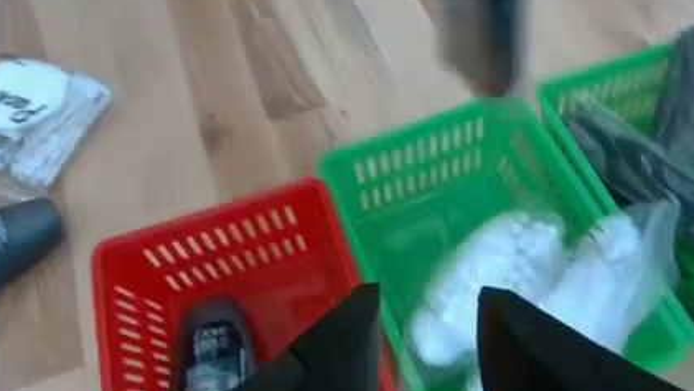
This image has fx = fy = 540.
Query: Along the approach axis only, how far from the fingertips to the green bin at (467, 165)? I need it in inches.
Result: about 8.2 in
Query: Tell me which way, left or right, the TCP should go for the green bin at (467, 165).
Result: right
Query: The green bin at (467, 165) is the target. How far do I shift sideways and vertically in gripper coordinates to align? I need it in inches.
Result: 1.6 in right, 1.1 in down
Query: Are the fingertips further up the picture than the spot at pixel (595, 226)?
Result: no
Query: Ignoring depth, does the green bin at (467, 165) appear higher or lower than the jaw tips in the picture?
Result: higher
